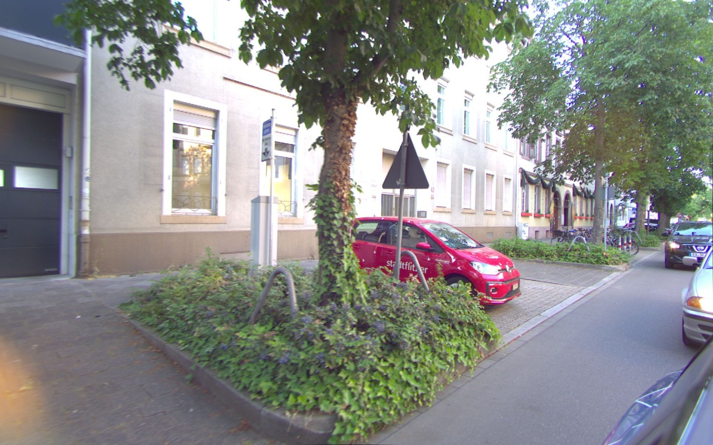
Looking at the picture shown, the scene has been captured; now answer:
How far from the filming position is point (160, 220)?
7.96 m

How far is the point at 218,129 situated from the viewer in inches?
352

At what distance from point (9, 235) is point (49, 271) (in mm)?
894

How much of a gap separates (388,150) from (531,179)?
14616 millimetres

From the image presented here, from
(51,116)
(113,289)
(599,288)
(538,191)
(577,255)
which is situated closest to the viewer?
(113,289)

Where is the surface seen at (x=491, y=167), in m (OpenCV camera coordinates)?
(7.54, -2.62, 19.84)

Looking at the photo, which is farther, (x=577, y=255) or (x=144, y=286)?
(x=577, y=255)

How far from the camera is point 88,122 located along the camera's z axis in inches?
272

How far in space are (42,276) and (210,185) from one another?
3.61 metres

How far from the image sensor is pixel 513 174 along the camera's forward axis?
22.1m

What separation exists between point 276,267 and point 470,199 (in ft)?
48.0

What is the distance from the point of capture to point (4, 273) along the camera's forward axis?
21.9 ft

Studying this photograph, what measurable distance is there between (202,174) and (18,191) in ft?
10.9

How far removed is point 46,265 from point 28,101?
2.95 metres

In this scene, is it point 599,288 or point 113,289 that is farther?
point 599,288

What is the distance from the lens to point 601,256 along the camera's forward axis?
11623 millimetres

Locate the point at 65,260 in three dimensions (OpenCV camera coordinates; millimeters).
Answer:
(-5583, 786, 7200)

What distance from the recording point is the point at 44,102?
6.91 meters

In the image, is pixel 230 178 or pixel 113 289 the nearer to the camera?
pixel 113 289

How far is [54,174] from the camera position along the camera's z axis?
7165 millimetres

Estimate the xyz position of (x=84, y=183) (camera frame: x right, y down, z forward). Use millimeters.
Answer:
(-5000, -633, 6904)

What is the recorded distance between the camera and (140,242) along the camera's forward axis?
25.0 feet

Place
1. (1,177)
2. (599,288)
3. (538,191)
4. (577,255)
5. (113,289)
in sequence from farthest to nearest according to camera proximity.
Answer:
(538,191), (577,255), (599,288), (1,177), (113,289)
